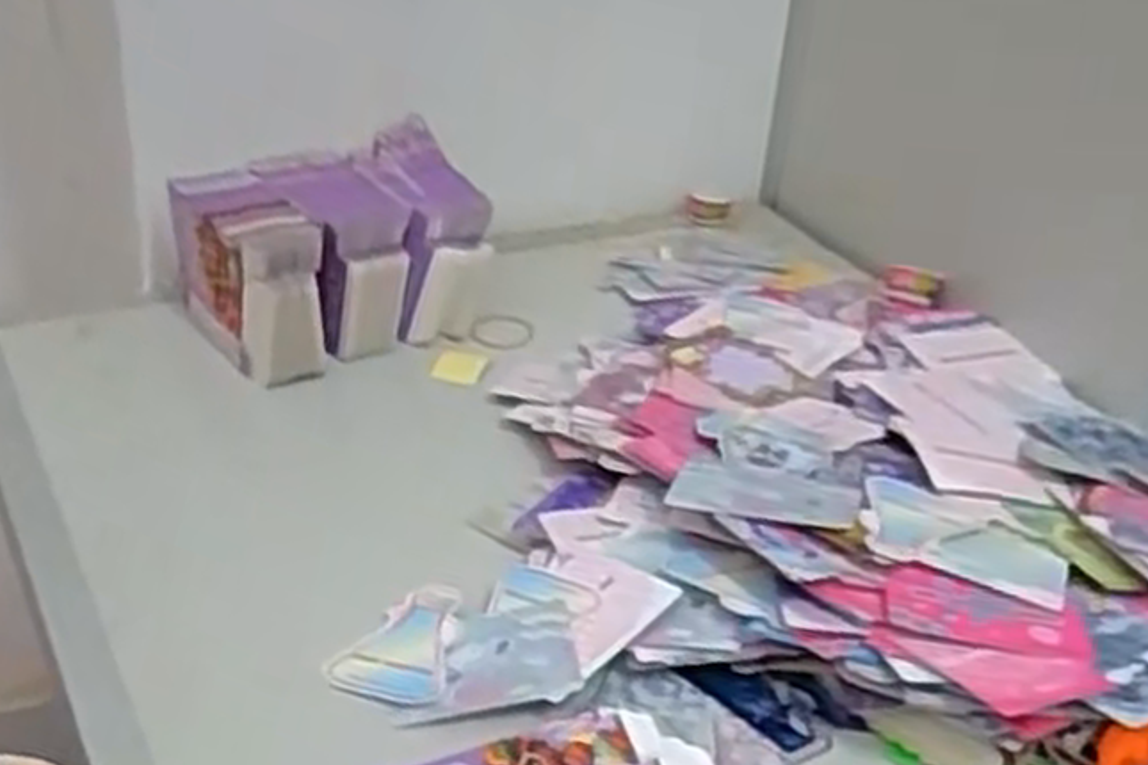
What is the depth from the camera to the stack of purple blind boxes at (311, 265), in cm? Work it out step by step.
Edge pixels: (183, 294), (492, 212)
True size parallel to the image plane ~ 20.8 cm
Size in pixels = sqrt((492 - 183)**2 + (294 - 212)**2) = 320 px
Focal length ~ 1410 px
Depth = focal length * true size / size in pixels = 1410 * 20.8 / 320 = 91.7 cm
